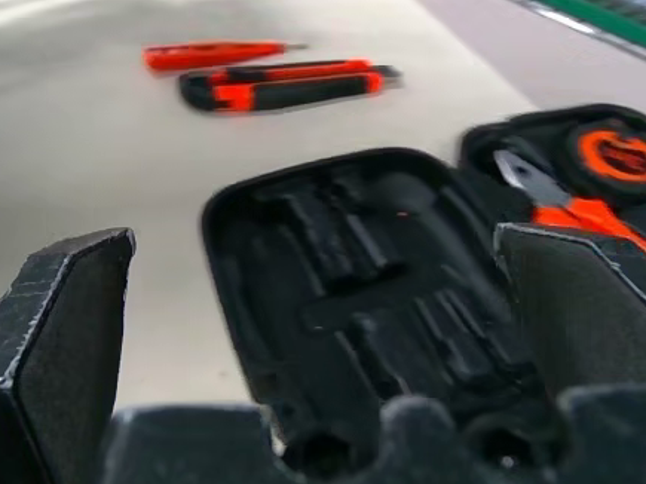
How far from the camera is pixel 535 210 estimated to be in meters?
0.301

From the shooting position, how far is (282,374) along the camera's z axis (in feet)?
0.767

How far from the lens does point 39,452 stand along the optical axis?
0.059 meters

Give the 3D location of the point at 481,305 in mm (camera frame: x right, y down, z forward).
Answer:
(69, 27, 262)

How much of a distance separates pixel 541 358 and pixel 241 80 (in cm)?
32.3

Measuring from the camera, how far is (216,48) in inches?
16.25

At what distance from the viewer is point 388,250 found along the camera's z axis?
27.9cm

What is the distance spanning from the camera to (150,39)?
42.7 centimetres

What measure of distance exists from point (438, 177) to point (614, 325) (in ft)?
0.806

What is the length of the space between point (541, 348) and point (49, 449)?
0.070 meters

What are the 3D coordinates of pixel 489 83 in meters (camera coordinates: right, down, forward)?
(0.121, -0.116, 0.436)

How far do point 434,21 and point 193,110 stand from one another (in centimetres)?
24.1

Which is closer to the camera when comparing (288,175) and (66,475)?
(66,475)

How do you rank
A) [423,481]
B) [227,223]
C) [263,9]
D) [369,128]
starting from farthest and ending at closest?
1. [263,9]
2. [369,128]
3. [227,223]
4. [423,481]

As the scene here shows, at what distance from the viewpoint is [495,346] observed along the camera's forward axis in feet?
0.809

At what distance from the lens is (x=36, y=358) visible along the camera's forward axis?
0.060 m

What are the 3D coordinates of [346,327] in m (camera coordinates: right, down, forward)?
(0.010, 0.036, 0.251)

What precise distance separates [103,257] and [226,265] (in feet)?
0.607

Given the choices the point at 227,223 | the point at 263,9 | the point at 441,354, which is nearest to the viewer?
the point at 441,354

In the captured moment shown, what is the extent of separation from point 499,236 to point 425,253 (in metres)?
0.175

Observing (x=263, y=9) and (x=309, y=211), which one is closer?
(x=309, y=211)

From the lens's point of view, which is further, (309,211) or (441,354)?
(309,211)

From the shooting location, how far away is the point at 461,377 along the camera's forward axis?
234mm
